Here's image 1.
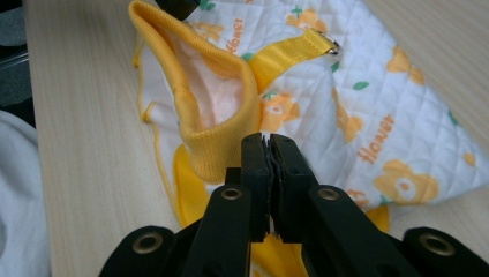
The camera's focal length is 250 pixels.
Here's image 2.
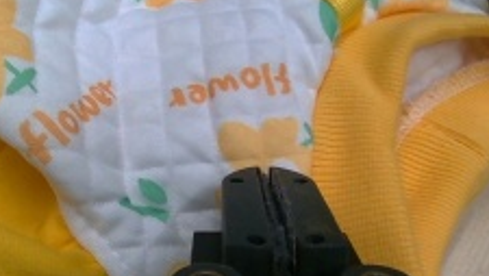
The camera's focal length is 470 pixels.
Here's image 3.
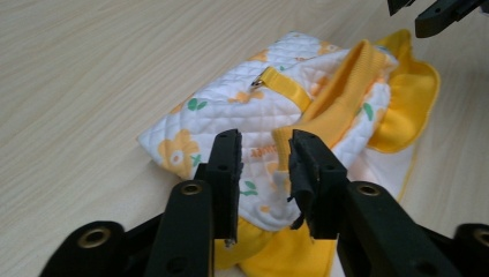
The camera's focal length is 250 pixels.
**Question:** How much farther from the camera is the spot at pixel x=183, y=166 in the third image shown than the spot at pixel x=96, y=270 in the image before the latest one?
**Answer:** 0.068m

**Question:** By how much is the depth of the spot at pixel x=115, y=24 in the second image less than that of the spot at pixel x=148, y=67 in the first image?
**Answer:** 0.087m

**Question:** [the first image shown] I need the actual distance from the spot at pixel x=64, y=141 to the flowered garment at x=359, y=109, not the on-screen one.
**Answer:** 0.198m

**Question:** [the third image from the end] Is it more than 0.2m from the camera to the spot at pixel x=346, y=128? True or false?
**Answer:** false

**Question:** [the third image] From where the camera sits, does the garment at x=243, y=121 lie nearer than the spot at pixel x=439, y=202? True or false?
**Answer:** true

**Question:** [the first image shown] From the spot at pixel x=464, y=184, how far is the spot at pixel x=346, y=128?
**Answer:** 0.061m

